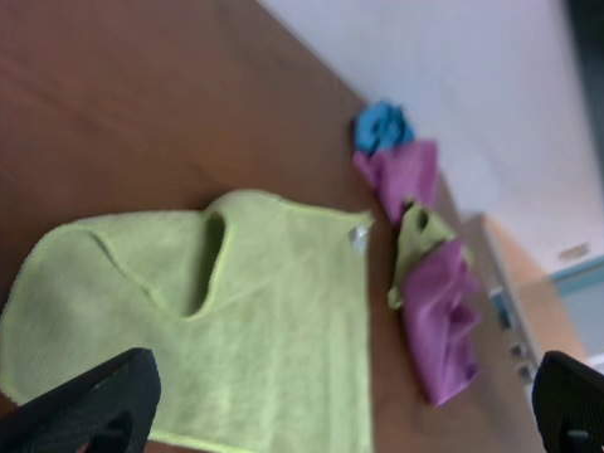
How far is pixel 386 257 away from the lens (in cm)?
55.6

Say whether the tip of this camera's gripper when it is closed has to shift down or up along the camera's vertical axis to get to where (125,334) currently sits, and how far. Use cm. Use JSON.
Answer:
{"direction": "down", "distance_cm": 2.5}

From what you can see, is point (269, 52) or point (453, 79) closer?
point (269, 52)

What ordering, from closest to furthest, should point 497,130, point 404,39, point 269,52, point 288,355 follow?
point 288,355 < point 269,52 < point 404,39 < point 497,130

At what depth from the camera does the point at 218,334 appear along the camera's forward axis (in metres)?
0.282

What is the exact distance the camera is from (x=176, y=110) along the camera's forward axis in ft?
1.137

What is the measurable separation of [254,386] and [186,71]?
277 millimetres

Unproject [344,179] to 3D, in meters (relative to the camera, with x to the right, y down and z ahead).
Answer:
(0.058, -0.064, 0.551)

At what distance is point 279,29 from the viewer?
0.593 metres

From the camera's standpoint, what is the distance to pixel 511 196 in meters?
1.221

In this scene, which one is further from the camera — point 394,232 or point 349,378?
point 394,232

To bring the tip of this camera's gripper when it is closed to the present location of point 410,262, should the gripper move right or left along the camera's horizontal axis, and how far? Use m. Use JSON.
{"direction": "right", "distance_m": 0.144}

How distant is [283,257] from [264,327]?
0.069 m

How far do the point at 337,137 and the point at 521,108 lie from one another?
556mm

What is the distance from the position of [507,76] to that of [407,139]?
31.1 cm

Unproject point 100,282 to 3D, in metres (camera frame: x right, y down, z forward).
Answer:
(-0.110, 0.031, 0.236)

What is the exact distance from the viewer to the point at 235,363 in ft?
0.927

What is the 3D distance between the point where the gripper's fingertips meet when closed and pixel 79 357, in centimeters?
16.8

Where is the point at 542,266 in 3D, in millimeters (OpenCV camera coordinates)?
(1112, 183, 1777)

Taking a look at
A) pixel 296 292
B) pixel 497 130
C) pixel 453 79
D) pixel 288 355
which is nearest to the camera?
pixel 288 355

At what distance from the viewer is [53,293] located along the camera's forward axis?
0.215 m

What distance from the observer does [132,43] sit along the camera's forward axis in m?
0.339

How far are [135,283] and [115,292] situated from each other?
0.045 feet

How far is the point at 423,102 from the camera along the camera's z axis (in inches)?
32.52

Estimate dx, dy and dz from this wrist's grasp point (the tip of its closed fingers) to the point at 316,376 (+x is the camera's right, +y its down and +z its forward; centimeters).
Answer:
(0.4, 9.1, 24.4)

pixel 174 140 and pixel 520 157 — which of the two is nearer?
pixel 174 140
